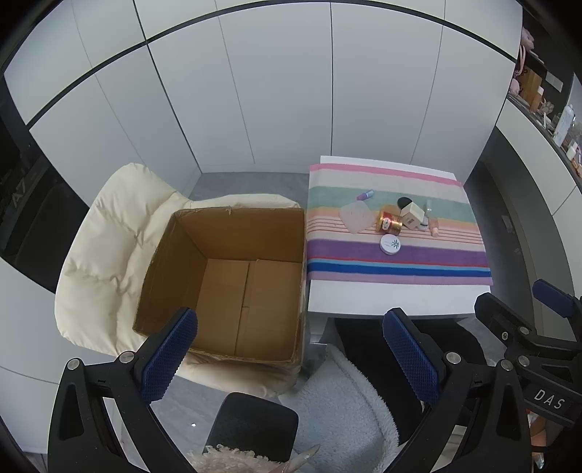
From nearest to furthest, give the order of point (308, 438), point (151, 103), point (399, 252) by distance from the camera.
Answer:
point (308, 438) < point (399, 252) < point (151, 103)

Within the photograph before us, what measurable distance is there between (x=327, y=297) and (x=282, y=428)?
0.36m

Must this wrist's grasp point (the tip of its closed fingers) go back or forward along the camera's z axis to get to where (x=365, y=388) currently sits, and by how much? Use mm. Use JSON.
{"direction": "forward", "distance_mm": 180}

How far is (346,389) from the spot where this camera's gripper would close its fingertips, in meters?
0.31

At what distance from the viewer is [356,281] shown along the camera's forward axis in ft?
1.69

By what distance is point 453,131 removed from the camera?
0.81 m

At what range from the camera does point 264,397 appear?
1.160 ft

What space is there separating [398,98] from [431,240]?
0.71 m

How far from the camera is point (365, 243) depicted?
0.56m

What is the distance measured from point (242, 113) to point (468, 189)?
1.57 metres

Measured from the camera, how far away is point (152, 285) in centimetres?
38.7

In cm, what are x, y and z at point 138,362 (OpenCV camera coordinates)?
(-5.6, 4.3, 6.1)

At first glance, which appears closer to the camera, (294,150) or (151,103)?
(151,103)

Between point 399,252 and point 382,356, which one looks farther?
point 399,252

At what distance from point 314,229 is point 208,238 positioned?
27.4cm

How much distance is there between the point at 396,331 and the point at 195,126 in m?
1.39

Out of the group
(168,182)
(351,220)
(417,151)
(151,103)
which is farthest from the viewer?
(168,182)

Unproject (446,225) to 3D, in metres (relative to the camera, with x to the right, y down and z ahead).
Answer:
(0.486, -0.065, 0.565)

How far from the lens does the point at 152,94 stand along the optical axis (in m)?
0.80

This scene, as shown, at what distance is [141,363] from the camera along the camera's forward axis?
0.201 feet

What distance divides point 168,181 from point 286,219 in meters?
1.03

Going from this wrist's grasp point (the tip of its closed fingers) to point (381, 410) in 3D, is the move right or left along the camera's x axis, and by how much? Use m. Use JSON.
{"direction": "right", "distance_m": 0.147}

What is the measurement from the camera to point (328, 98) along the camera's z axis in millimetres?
870

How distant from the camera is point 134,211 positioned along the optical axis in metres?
0.49

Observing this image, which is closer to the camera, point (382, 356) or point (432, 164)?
point (382, 356)

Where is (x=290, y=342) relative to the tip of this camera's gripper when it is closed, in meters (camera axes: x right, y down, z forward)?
(0.003, 0.190, 0.360)

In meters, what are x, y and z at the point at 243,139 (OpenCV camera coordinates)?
(-0.264, -0.616, 1.168)
